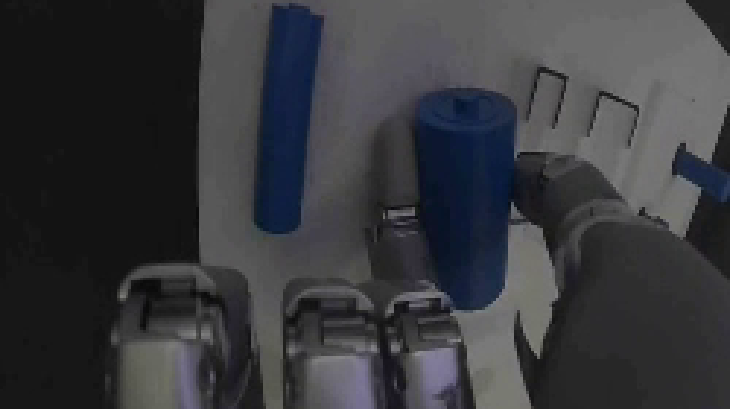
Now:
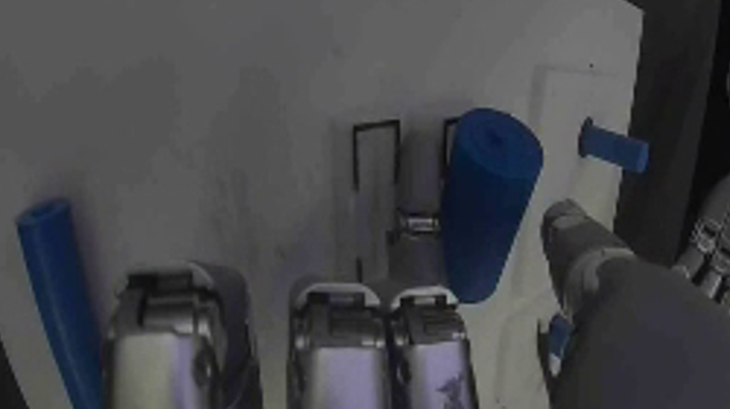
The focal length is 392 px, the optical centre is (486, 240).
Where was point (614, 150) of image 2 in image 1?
[701, 175]
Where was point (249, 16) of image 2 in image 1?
out of view
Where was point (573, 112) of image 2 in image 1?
[674, 133]
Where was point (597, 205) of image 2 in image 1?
[678, 221]
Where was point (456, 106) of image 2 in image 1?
[594, 86]
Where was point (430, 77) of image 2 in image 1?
[582, 53]
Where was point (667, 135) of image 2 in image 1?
out of view
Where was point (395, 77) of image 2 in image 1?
[559, 41]
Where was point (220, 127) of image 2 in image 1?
[433, 18]
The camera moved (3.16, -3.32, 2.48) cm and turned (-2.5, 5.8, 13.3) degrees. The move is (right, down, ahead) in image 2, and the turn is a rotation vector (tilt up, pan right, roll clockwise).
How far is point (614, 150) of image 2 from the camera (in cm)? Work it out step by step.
In image 1: (701, 175)
Lens distortion: too large to triangulate
Estimated depth ~ 23.3 cm
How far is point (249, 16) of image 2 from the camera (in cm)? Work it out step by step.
In image 1: out of view, so can't triangulate
Estimated depth ~ 9.4 cm
